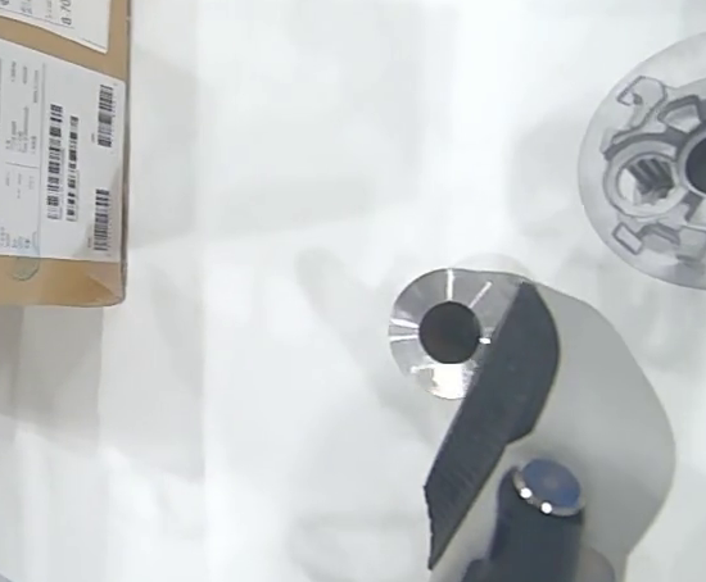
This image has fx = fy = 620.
The small shiny metal disc @ [442, 331] has a depth from the camera of 19 cm.
Point [689, 87] has a depth from the camera of 15 cm.
Point [510, 112] has a depth from the camera of 23 cm.
Point [32, 110] has a depth from the camera of 27 cm.
Point [429, 39] has a depth from the camera of 25 cm.
